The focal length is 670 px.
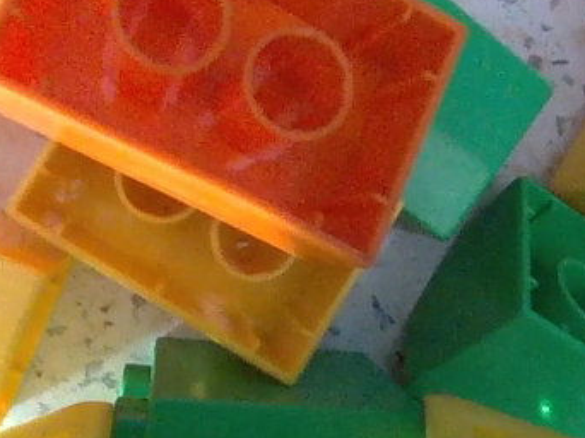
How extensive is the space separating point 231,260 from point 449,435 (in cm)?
3.6

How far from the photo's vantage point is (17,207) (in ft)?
0.285

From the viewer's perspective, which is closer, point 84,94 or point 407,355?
point 84,94

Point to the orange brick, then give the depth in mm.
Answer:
(219,94), 76 mm

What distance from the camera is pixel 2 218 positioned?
106 mm

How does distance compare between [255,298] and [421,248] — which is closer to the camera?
[255,298]

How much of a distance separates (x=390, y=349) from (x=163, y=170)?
0.228 ft

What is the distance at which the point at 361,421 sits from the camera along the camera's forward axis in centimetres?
8.4

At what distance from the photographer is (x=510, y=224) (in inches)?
4.35

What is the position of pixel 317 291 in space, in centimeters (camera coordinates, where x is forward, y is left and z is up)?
(9.9, -0.4, -1.1)

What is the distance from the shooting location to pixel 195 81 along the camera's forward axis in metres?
0.073

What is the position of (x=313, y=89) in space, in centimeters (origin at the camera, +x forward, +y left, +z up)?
(7.7, -0.2, 1.5)

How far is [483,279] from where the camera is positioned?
108 mm

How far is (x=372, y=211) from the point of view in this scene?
7.6cm

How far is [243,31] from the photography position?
78 millimetres

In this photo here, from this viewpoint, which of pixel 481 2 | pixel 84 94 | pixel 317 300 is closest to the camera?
pixel 84 94

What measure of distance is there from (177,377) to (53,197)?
0.098 ft
